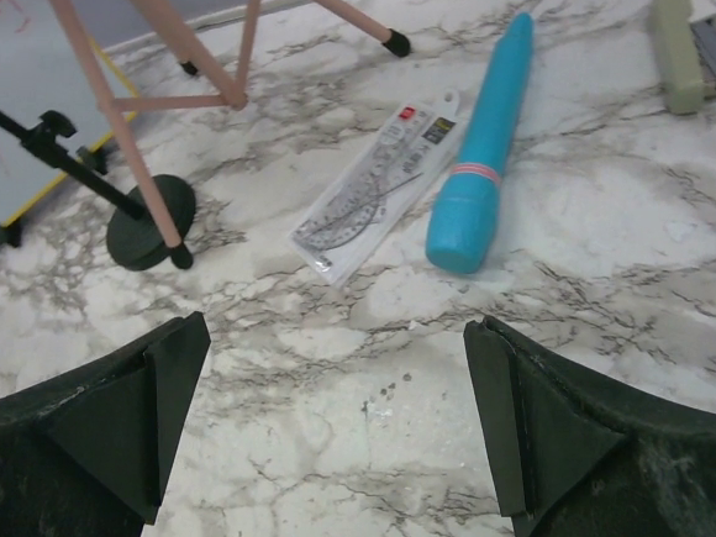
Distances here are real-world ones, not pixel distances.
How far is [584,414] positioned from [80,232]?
2.032ft

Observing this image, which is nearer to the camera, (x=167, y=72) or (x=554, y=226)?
(x=554, y=226)

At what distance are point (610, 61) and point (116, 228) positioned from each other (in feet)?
1.603

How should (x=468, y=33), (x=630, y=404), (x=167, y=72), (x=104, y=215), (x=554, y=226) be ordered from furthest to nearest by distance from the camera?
(x=167, y=72), (x=104, y=215), (x=468, y=33), (x=554, y=226), (x=630, y=404)

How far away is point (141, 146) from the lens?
0.599 meters

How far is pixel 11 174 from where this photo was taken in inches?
23.29

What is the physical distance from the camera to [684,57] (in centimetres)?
31.4

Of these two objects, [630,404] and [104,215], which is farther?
[104,215]

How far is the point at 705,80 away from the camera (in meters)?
0.306

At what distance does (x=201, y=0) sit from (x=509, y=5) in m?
0.446

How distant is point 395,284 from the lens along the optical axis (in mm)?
363

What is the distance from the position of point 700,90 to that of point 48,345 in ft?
2.010

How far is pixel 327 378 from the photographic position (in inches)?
13.89

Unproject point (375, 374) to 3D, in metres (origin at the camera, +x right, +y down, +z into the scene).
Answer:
(0.013, 0.074, 0.339)

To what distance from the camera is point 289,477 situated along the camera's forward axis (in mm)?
333

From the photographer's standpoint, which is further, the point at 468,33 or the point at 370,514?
the point at 468,33

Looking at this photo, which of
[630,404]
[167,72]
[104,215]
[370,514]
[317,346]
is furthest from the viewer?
[167,72]

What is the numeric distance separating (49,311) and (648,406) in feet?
1.957

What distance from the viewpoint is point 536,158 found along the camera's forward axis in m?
0.360

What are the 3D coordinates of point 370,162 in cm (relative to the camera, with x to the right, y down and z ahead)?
(1.1, -9.2, 42.1)

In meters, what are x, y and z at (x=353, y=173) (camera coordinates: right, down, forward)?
(-0.004, -0.083, 0.424)

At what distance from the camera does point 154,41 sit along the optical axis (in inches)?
28.09

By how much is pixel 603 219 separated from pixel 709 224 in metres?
0.058
